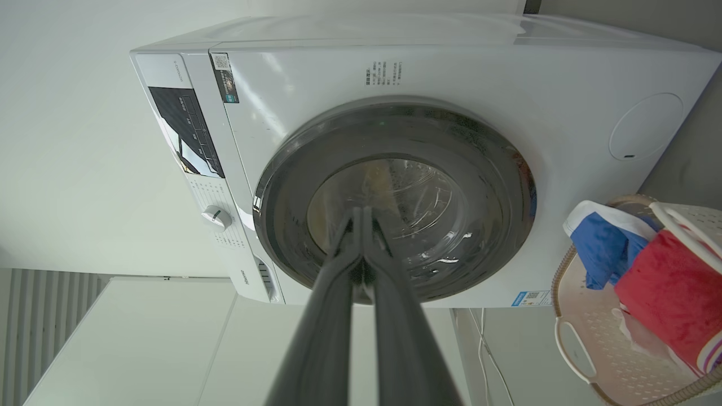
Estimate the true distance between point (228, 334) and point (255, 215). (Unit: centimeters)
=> 120.5 centimeters
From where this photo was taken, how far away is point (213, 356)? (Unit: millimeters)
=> 1291 millimeters
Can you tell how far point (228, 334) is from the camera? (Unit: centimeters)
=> 137.5 centimeters
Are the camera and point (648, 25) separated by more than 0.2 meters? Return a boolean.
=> true
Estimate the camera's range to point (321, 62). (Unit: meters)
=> 0.356 meters
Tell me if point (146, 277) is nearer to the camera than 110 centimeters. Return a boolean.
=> false
